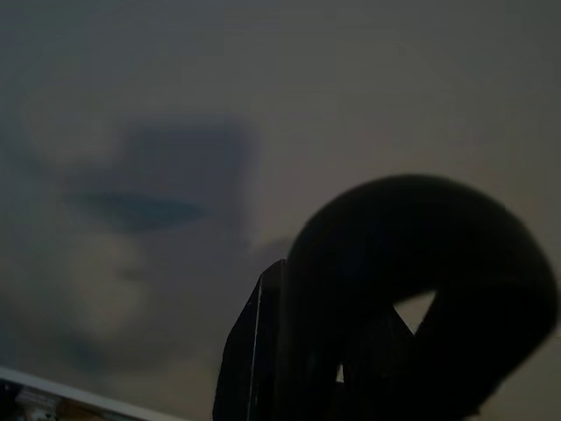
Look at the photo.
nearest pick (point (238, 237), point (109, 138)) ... point (109, 138)
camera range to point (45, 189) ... 8.5 inches
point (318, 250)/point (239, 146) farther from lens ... point (239, 146)
